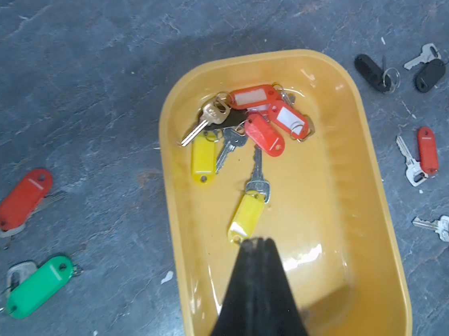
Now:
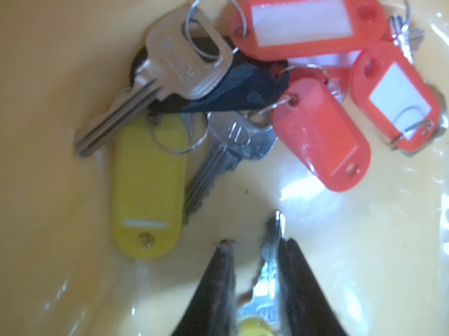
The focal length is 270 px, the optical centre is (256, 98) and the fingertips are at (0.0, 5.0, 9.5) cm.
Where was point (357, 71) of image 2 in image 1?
[270, 110]
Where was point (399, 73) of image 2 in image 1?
[286, 110]
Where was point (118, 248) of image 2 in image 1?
[194, 183]
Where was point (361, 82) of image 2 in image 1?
[272, 113]
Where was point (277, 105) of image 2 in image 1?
[244, 122]
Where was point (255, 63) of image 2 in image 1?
[237, 110]
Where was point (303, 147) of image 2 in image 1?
[256, 138]
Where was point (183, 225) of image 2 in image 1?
[216, 174]
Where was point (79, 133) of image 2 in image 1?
[183, 137]
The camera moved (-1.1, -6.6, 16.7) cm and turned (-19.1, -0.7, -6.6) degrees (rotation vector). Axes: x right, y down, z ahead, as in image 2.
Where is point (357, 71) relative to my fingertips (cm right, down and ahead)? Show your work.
Match in image 1: (270, 110)
Lens distortion: small
With the camera's turn undone = (270, 110) rotated by (19.1, 0.7, 6.6) degrees = (278, 20)
Shift in x = 278 - 357 = -79 px
Pixels from centre = 278 - 256 = 22 px
Depth = (focal length * move right - pixels from centre * move ahead) / shift = (270 * (-1.1) - 22 * 16.7) / (-79) = (-297 - 367.4) / (-79) = -664.4 / (-79) = 8.4 cm
Right of the camera = (x - centre x) * depth / focal length = (357 - 256) * 8.4 / 270 = 3.1 cm
Down from the camera = (y - centre y) * depth / focal length = (71 - 98) * 8.4 / 270 = -0.8 cm
From the fingertips = (right, down, depth) - fingertips = (3.1, -0.8, 8.4) - (0.0, 5.0, 9.5) = (3.1, -5.8, -1.1) cm
If I closed now, would that point be between the fingertips? no
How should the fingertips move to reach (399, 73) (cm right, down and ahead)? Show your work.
Match in image 1: (286, 110)
Lens distortion: small
With the camera's turn undone = (286, 110) rotated by (19.1, 0.7, 6.6) degrees = (294, 22)
Shift in x = 294 - 399 = -105 px
Pixels from centre = 294 - 256 = 38 px
Depth = (focal length * move right - pixels from centre * move ahead) / shift = (270 * (-1.1) - 38 * 16.7) / (-105) = (-297 - 634.6) / (-105) = -931.6 / (-105) = 8.9 cm
Right of the camera = (x - centre x) * depth / focal length = (399 - 256) * 8.9 / 270 = 4.7 cm
Down from the camera = (y - centre y) * depth / focal length = (73 - 98) * 8.9 / 270 = -0.8 cm
From the fingertips = (right, down, depth) - fingertips = (4.7, -0.8, 8.9) - (0.0, 5.0, 9.5) = (4.7, -5.8, -0.6) cm
If I closed now, would that point be between the fingertips? no
